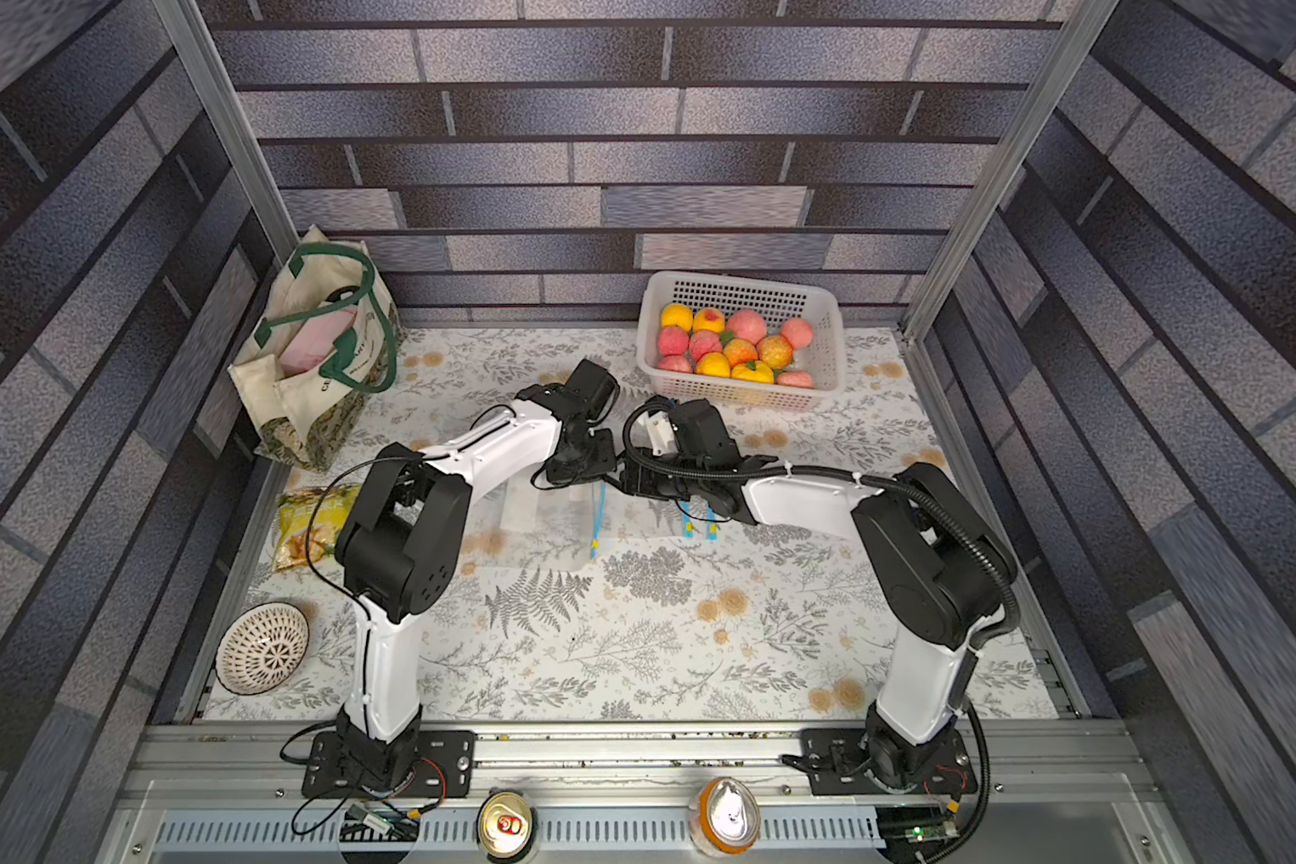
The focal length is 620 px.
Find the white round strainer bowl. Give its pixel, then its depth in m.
(262, 646), 0.831 m
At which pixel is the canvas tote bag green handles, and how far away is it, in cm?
(328, 347), 92.2 cm
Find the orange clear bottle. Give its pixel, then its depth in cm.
(725, 814), 62.5 cm
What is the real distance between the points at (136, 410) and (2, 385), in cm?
17.6
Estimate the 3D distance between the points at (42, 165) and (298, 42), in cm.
37.9
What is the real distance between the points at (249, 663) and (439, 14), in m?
0.906
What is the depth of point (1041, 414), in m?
0.919
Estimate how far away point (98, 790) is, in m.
0.699
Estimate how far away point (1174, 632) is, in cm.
71.5
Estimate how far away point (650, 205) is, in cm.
107.5
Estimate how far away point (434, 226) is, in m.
1.101
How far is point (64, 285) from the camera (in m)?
0.646
